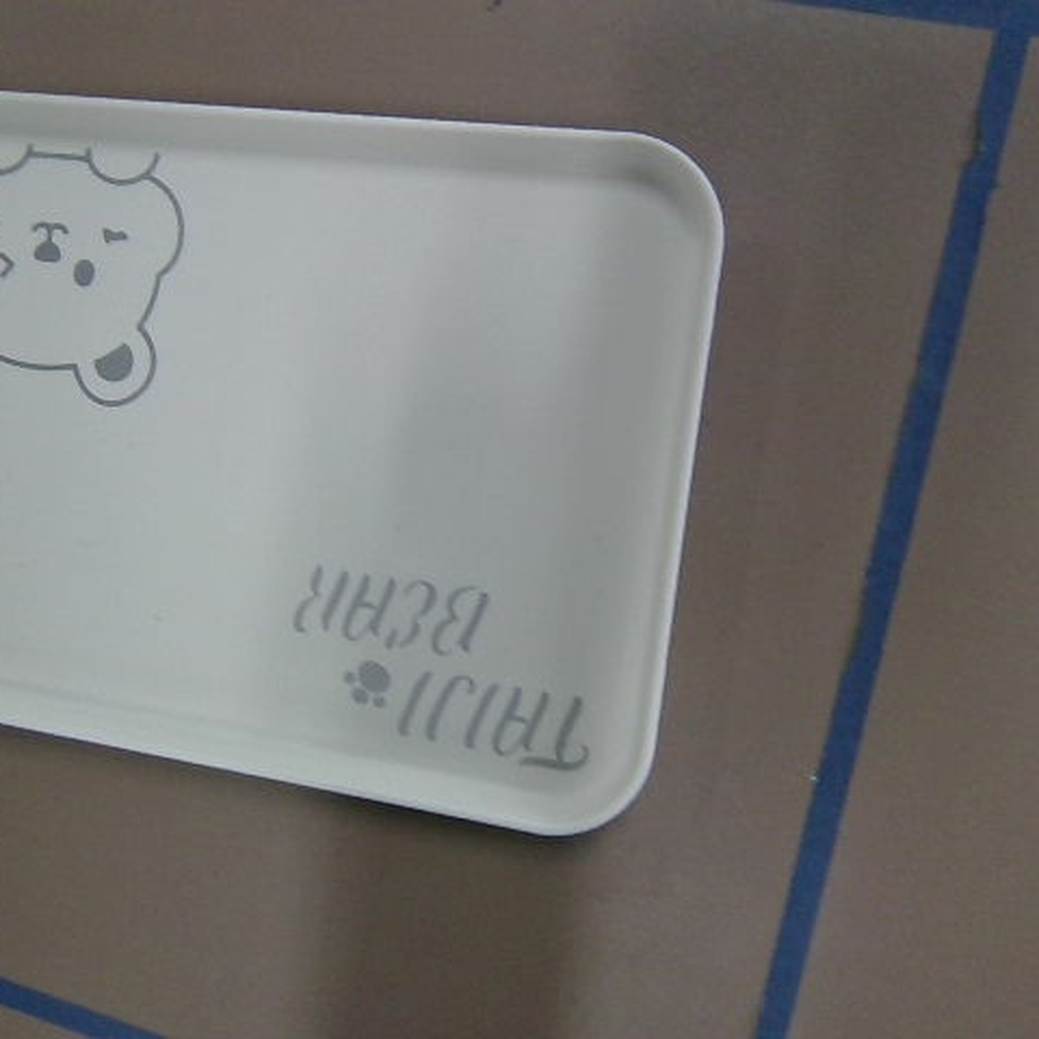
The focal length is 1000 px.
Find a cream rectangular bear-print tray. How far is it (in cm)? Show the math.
Position in the image: (260, 438)
Edges: (214, 765), (301, 113)
Size in pixels = sqrt((301 - 214)**2 + (765 - 113)**2) = 658 px
Physical size ~ 22.7 cm
Depth = focal length * physical size / size in pixels = 1000 * 22.7 / 658 = 34.5 cm
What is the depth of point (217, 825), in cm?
35.5
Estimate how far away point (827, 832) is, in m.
0.315
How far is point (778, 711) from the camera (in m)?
0.317
